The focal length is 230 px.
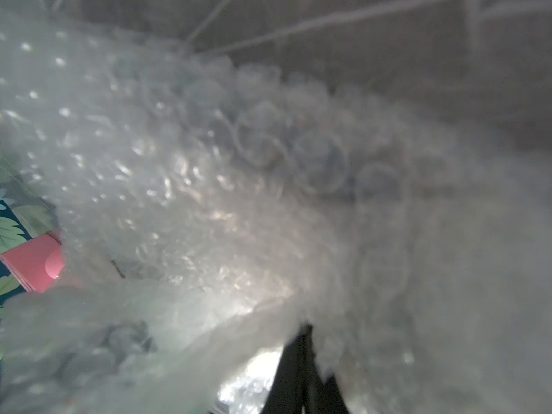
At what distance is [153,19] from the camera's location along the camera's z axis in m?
0.07

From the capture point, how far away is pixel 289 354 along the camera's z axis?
7.8 centimetres

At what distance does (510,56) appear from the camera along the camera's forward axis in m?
0.04

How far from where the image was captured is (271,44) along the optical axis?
0.06m

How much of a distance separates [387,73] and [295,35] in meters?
0.02

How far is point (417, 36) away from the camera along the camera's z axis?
44mm

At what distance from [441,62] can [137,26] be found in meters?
0.08

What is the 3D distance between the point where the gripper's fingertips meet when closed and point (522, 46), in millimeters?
102

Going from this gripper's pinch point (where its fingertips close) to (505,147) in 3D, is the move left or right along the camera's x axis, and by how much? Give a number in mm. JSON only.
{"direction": "right", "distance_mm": 42}

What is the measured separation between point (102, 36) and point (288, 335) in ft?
0.37

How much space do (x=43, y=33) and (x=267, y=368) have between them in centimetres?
14.3

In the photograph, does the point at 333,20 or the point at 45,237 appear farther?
the point at 45,237

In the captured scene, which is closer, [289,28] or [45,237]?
[289,28]

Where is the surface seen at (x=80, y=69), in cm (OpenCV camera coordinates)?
(-6.3, -4.1, 7.9)

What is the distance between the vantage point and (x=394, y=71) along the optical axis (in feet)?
0.16

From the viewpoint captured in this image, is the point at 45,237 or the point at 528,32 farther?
the point at 45,237

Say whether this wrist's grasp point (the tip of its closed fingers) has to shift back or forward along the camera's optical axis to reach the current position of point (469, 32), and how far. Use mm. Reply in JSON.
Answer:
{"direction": "back", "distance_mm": 56}

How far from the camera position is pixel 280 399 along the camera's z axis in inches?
2.51

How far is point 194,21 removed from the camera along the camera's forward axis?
64mm

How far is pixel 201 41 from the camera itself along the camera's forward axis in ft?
0.21

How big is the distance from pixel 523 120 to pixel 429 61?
0.81 inches

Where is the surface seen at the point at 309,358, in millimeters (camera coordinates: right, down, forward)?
(12, 47, 77)

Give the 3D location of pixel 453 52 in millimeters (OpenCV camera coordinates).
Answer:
(34, -28, 42)

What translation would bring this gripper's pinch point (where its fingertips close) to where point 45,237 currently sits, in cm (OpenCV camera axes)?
(-29.4, -1.4, 21.4)

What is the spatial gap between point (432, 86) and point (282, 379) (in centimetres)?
8.2
